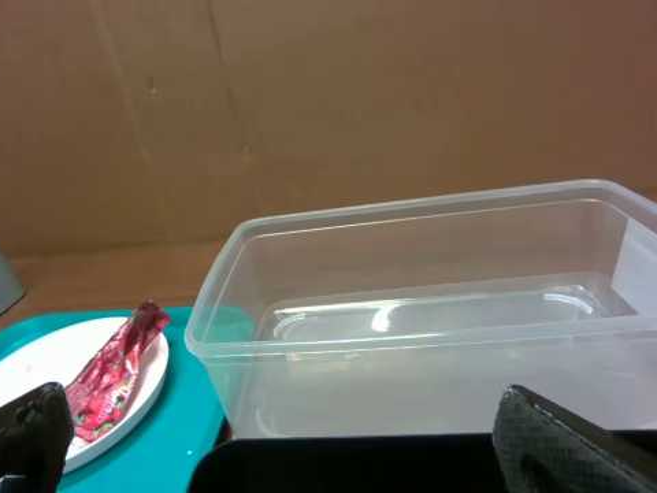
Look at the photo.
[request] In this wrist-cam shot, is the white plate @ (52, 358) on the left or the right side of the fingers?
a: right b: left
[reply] b
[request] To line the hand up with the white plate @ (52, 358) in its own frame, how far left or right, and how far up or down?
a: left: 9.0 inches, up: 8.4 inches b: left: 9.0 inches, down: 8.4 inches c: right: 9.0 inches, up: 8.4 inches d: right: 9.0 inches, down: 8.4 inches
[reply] b
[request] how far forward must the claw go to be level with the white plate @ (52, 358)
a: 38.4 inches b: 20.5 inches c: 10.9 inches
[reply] c
